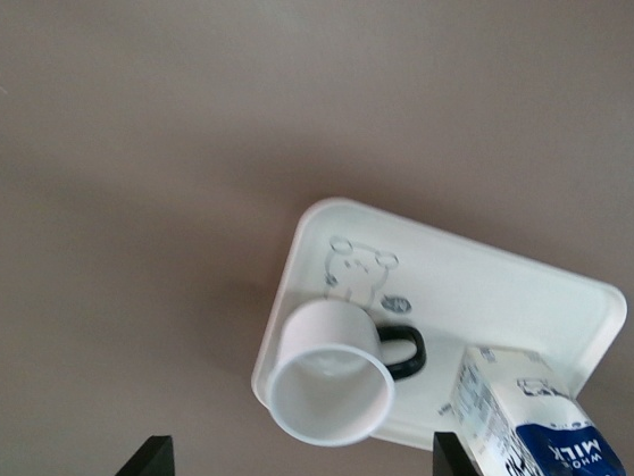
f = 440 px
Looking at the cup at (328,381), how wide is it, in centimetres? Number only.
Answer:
9.4
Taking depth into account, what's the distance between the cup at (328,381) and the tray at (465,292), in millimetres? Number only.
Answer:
148
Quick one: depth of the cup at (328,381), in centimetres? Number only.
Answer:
40.8
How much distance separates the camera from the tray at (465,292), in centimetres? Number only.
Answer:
38.8
